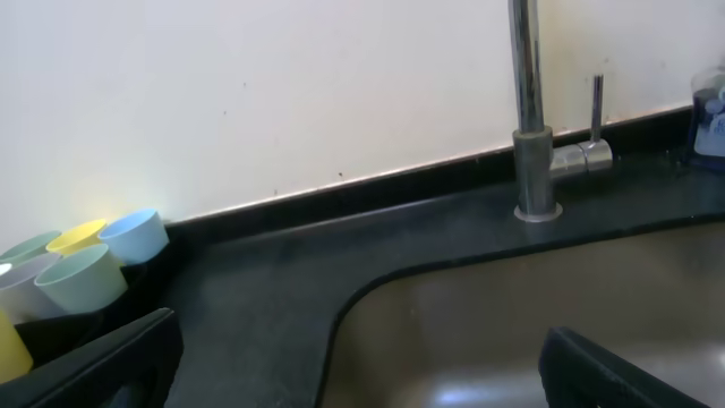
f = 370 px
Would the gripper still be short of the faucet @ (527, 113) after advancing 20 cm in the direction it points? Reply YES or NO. YES
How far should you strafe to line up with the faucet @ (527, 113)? right by 6.3 in
